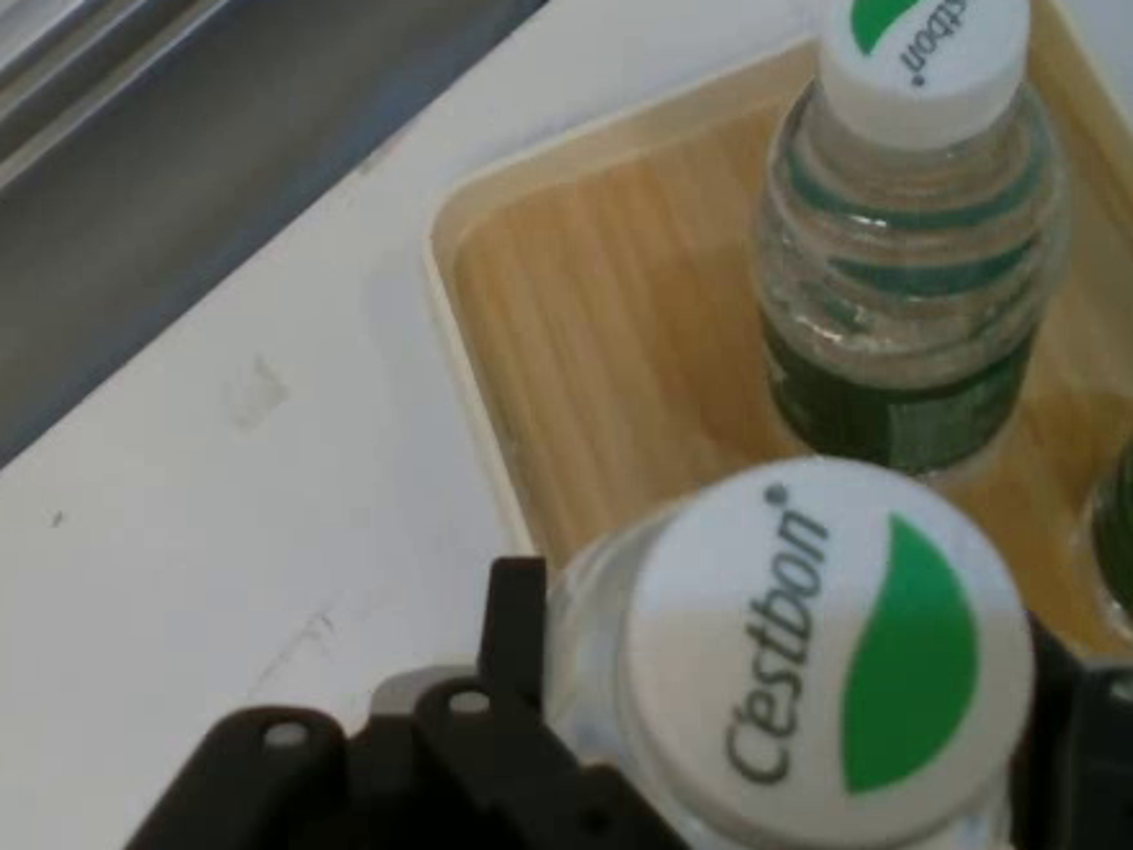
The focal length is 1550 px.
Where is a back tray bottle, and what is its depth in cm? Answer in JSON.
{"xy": [912, 238], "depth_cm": 27.5}
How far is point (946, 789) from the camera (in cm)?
13.9
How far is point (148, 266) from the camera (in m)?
0.71
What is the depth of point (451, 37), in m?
0.77
